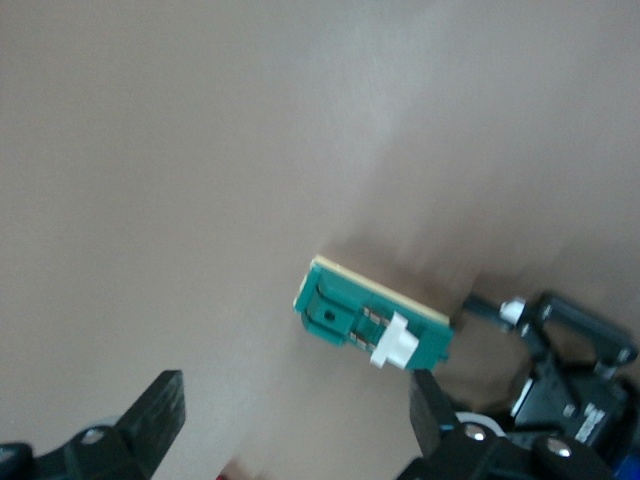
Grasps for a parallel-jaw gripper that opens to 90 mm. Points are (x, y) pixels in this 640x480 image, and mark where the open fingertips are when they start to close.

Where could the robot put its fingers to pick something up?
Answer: [[357, 350], [393, 283]]

